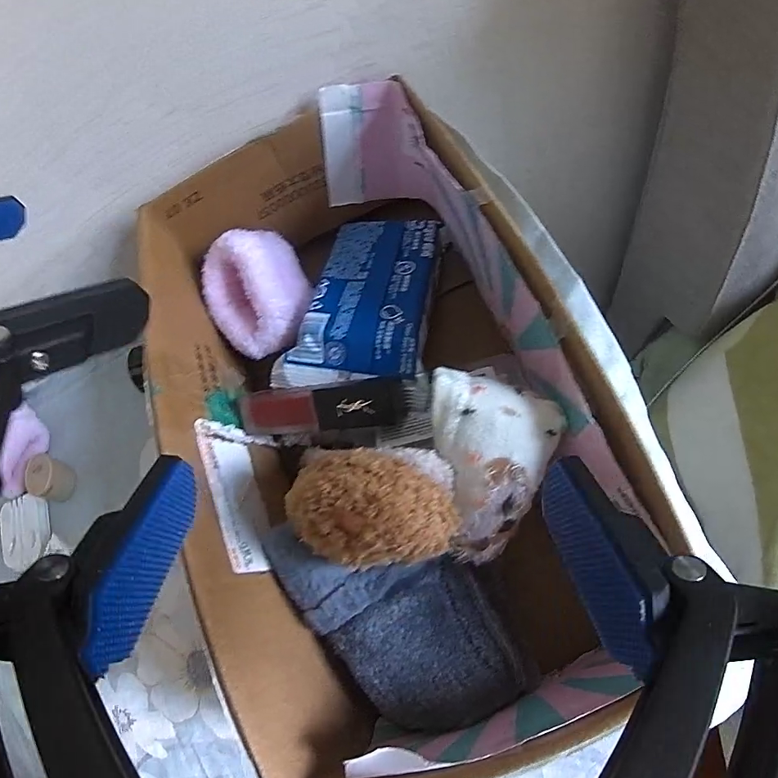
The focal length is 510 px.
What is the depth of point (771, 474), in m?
0.25
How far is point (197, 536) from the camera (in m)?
0.16
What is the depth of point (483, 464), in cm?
15.7
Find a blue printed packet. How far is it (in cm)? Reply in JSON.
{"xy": [364, 301], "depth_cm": 23.6}
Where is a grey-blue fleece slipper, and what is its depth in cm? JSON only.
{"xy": [414, 636], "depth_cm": 15.8}
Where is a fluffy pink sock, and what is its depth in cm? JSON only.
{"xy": [254, 289], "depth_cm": 24.8}
